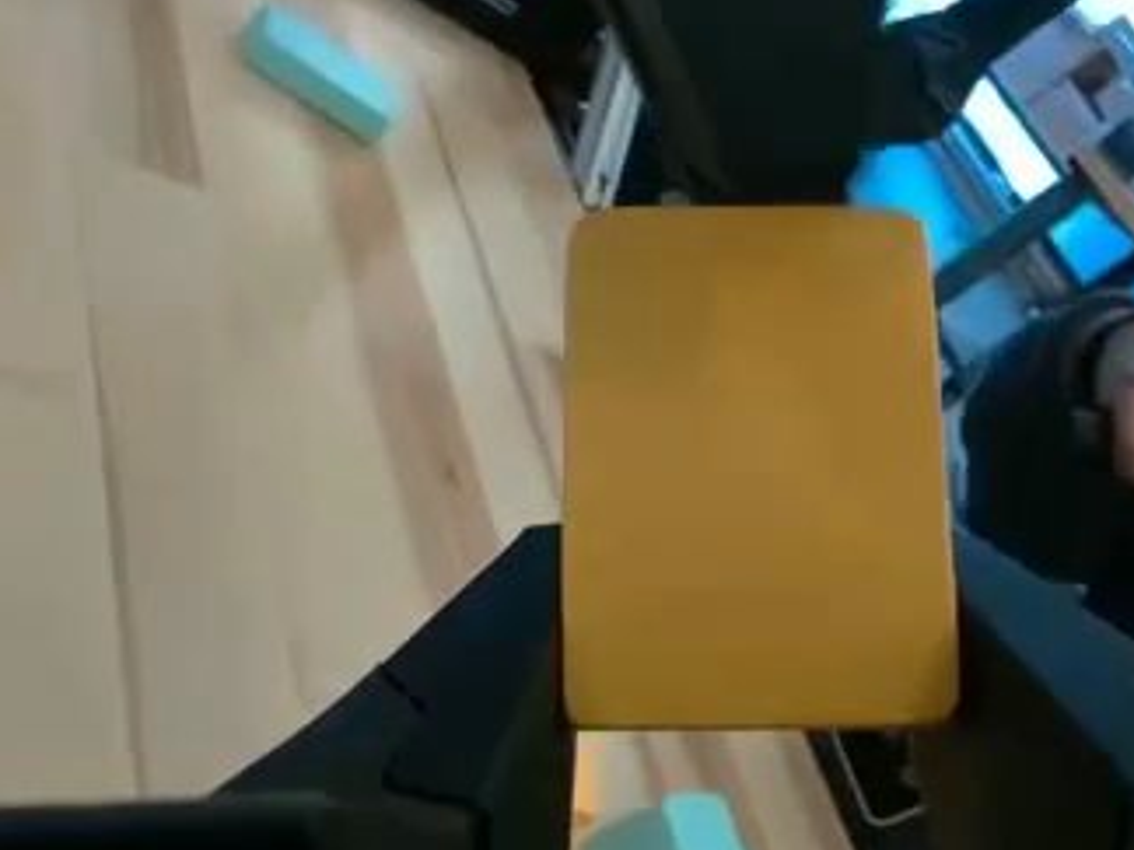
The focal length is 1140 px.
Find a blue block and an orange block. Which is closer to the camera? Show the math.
Blue block: pixel (292, 54), depth ≈ 43.2 cm
Orange block: pixel (757, 571), depth ≈ 9.3 cm
Compare the depths: 9.3 < 43.2
Closer: orange block
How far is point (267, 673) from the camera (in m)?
0.274
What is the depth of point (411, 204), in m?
0.461
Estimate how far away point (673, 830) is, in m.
0.301
